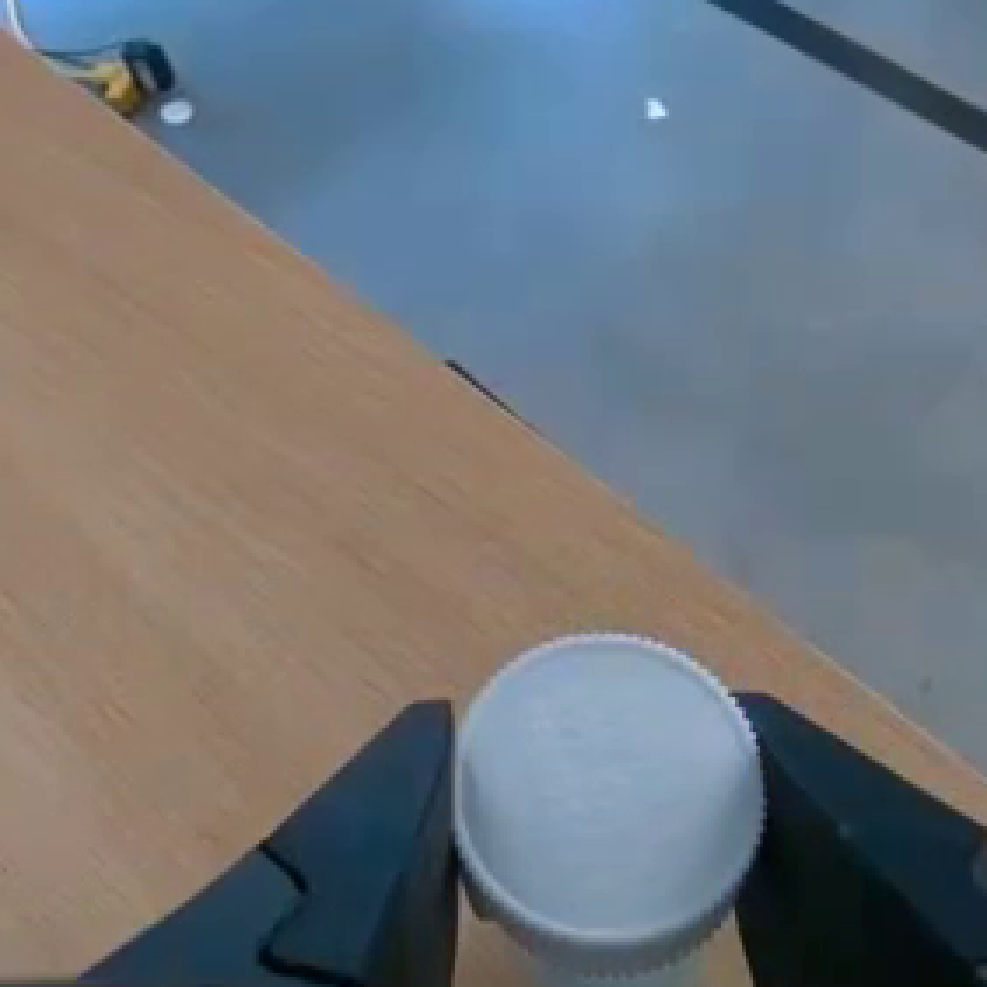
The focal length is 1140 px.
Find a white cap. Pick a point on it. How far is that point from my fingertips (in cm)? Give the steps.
Where the fingertips would meet: pixel (600, 744), depth ≈ 10.9 cm
White cap: pixel (603, 796), depth ≈ 9.0 cm
Forward = object depth − fingertip depth = 9.0 − 10.9 = -1.9 cm
Right of the fingertips ≈ -0.1 cm
Down from the fingertips ≈ 0.1 cm
Straight-line distance = √(forward² + right² + down²) = √((-1.9)² + (-0.1)² + 0.1²) = 1.9 cm
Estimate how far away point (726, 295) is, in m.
1.519
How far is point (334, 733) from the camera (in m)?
0.159
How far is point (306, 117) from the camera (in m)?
1.707
